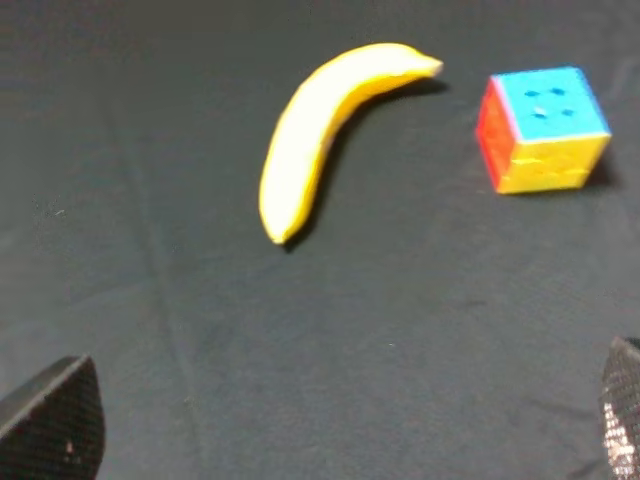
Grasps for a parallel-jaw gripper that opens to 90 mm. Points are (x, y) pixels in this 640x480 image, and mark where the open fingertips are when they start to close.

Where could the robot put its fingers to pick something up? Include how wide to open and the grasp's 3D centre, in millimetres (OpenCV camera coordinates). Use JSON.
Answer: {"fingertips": [[475, 103], [600, 164]], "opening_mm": 90, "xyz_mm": [140, -74, 406]}

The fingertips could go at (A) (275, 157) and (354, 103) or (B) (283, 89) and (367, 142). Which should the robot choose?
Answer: B

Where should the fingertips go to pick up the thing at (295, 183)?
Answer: [[286, 106], [350, 145]]

